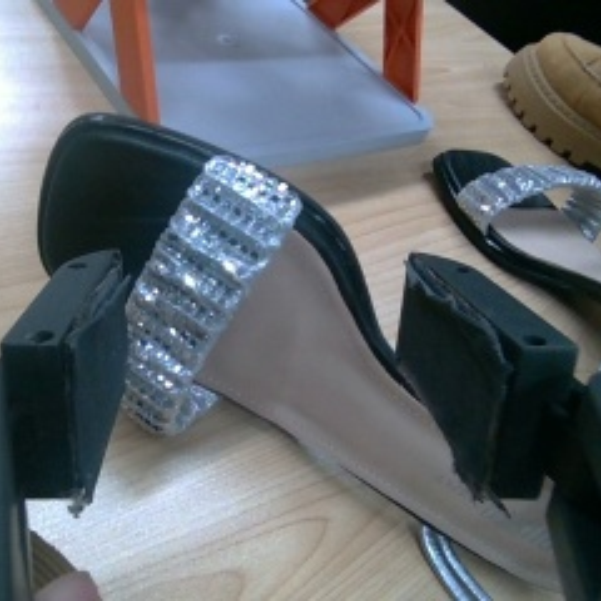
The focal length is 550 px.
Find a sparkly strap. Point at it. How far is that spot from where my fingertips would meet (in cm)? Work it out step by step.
Where the fingertips would meet: pixel (254, 277), depth ≈ 10.8 cm
Sparkly strap: pixel (231, 219), depth ≈ 15.4 cm
Forward = object depth - fingertip depth = 15.4 - 10.8 = 4.6 cm
Right of the fingertips ≈ -0.4 cm
Down from the fingertips ≈ -1.8 cm
Total distance = sqrt(forward^2 + right^2 + down^2) = sqrt(4.6^2 + (-0.4)^2 + (-1.8)^2) = 5.0 cm
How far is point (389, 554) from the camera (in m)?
0.20
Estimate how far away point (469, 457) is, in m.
0.09
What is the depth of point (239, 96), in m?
0.36
